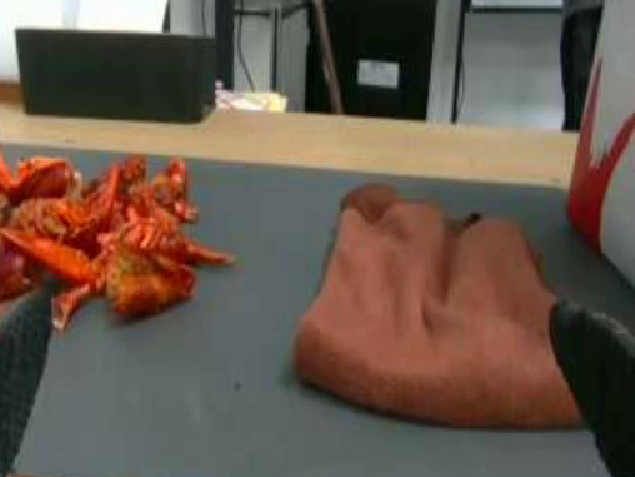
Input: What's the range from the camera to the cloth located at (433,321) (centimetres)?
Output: 30.1 centimetres.
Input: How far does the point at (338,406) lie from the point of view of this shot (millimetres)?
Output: 266 millimetres.
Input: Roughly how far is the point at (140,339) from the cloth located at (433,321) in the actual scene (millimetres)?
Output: 145 millimetres.
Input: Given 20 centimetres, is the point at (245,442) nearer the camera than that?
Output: No.
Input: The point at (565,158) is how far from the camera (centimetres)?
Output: 69.4 centimetres.
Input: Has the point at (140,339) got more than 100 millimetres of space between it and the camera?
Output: Yes.
